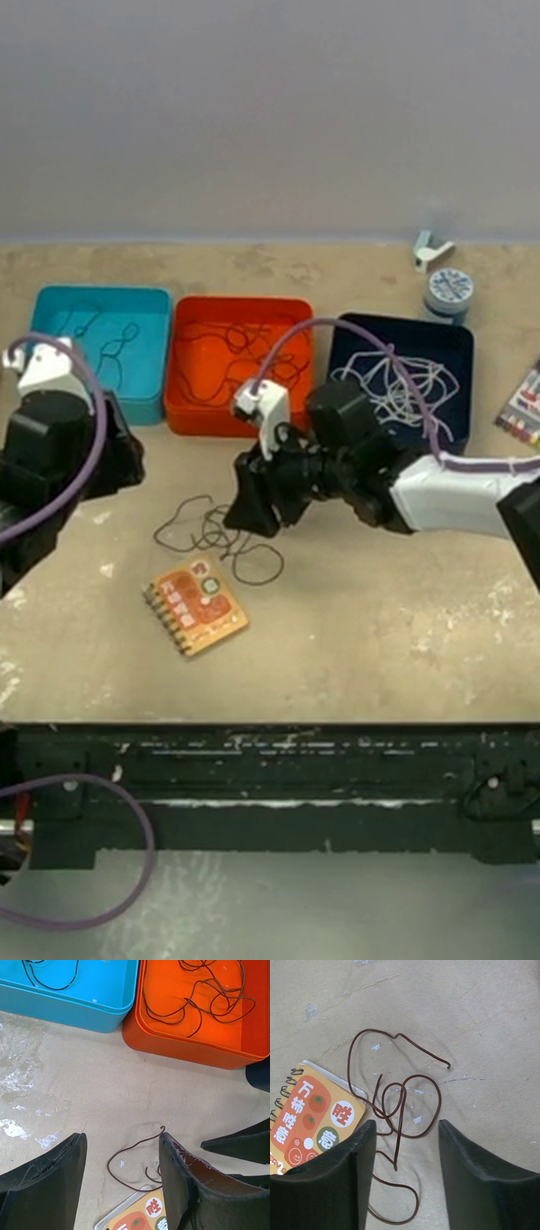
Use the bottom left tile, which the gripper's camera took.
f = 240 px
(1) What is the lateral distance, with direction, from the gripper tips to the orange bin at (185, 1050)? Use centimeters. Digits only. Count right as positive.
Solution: 7.0
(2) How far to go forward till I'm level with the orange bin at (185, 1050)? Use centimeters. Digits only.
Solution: 15.9
